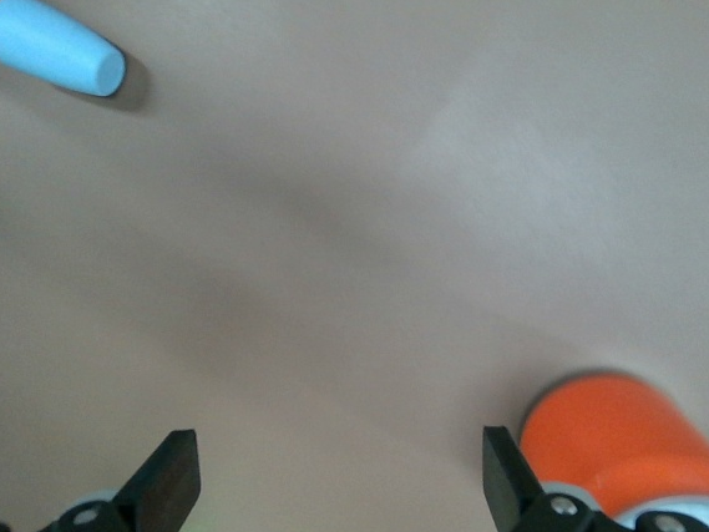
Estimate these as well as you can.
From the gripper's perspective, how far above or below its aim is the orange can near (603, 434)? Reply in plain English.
From the hand camera's perspective, the orange can is offset from the gripper centerline by 0.129 m down.
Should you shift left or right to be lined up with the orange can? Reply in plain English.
To center on the orange can, the arm must translate right.
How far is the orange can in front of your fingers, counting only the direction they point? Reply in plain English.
The forward offset of the orange can from the gripper's fingertips along the gripper's pointing direction is 0.253 m.
